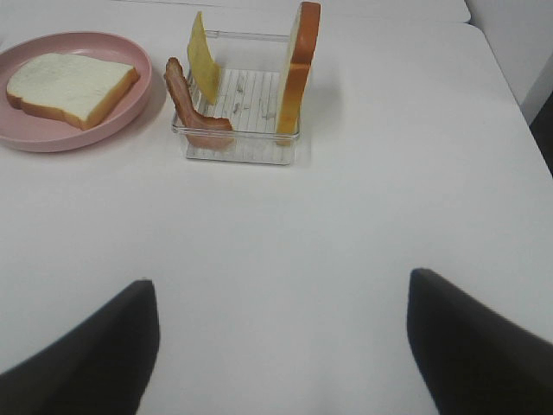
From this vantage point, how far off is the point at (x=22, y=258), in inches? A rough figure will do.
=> 15 inches
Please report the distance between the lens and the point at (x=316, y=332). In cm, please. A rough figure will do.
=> 36 centimetres
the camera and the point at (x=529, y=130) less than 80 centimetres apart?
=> yep
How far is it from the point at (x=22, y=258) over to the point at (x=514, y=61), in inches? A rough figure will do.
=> 24 inches
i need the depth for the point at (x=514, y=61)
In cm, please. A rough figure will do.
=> 57 centimetres
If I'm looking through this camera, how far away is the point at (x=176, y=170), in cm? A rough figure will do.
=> 47 centimetres
